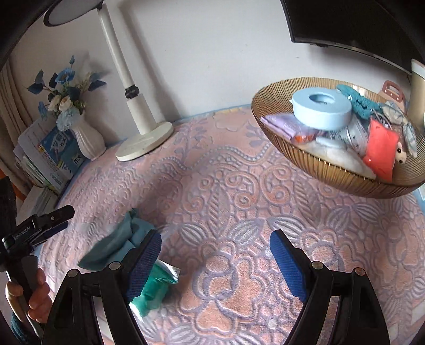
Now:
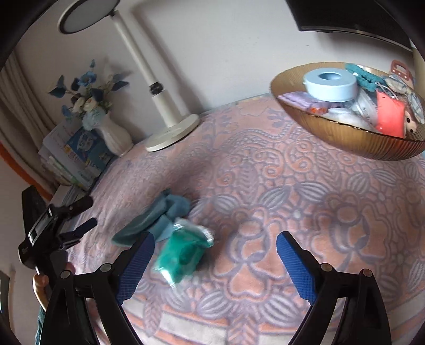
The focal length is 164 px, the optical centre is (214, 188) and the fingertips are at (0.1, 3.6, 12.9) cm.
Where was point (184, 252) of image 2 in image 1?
[149, 288]
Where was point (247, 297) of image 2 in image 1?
[215, 333]
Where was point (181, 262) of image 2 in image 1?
[147, 297]
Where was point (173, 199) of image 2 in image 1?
[137, 223]
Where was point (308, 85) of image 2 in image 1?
[296, 107]
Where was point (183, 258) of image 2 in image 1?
[148, 294]
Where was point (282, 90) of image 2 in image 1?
[265, 109]
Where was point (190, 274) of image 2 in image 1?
[156, 307]
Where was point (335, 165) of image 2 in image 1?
[314, 198]
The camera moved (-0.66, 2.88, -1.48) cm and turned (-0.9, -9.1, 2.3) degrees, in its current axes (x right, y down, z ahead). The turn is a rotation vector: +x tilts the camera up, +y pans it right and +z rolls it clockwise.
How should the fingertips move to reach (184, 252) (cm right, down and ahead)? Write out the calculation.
Match in image 1: (149, 288)
Lens distortion: too large to triangulate
Depth ≈ 13.3 cm
Right of the camera ≈ -2.6 cm
Down from the camera ≈ 5.6 cm
Offset = (right, down, depth) - fingertips = (-2.6, 5.6, 13.3) - (0.1, 3.6, 12.9) = (-2.7, 2.0, 0.4) cm
Between the fingers? no
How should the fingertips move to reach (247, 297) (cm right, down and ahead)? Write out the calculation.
Match in image 1: (215, 333)
Lens distortion: too large to triangulate
Depth ≈ 11.2 cm
Right of the camera ≈ 2.8 cm
Down from the camera ≈ 9.1 cm
Offset = (right, down, depth) - fingertips = (2.8, 9.1, 11.2) - (0.1, 3.6, 12.9) = (2.7, 5.5, -1.7) cm
Between the fingers? no
